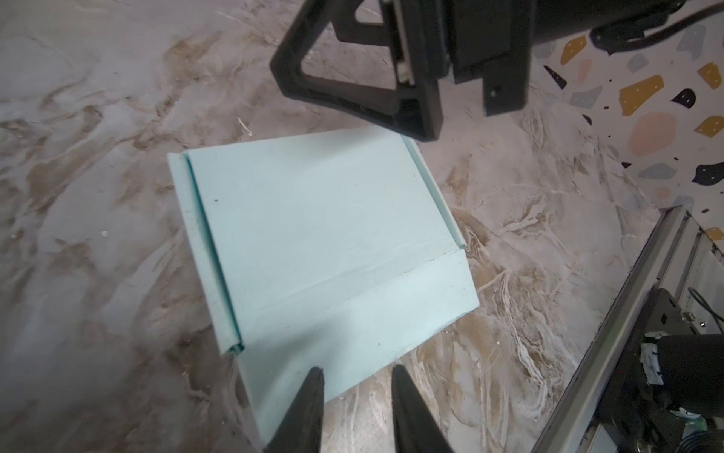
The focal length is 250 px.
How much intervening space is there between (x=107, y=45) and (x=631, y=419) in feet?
1.645

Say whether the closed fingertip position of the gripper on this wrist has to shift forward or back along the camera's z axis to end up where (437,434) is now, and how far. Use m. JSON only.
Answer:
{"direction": "back", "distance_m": 0.030}

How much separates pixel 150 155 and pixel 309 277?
13.6cm

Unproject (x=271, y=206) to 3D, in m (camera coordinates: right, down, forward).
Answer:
(-0.046, -0.016, 0.136)

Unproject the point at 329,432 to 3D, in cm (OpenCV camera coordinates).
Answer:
(-1.7, 10.6, 14.9)

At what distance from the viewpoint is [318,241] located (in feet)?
0.458

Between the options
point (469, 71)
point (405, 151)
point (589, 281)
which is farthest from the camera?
point (589, 281)

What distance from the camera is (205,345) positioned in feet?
0.470

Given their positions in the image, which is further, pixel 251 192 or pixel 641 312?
pixel 641 312

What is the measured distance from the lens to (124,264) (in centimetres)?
14.4

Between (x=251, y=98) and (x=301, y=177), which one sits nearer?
(x=301, y=177)

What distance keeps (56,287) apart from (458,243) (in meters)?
0.225

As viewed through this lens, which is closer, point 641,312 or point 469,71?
point 469,71

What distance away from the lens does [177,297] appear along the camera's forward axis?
14.6 cm

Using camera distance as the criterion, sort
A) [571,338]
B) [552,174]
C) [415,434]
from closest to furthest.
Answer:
[415,434] → [571,338] → [552,174]

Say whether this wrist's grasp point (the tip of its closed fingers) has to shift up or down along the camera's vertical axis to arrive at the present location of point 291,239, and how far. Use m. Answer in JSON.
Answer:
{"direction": "up", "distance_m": 0.050}

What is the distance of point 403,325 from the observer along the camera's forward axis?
0.469ft

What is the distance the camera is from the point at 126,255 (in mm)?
145

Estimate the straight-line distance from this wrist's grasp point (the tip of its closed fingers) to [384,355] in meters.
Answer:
0.047

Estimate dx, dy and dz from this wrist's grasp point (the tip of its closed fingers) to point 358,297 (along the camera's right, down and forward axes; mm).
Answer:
(1, -21, 44)

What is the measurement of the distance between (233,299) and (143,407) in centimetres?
7.2

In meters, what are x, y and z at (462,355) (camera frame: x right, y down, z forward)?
(0.080, 0.084, 0.194)

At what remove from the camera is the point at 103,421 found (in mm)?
120

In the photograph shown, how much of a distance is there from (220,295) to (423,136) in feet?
0.360

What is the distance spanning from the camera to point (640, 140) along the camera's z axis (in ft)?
1.394

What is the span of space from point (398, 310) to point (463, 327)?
0.296 ft

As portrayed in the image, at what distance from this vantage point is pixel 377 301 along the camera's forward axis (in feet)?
0.461
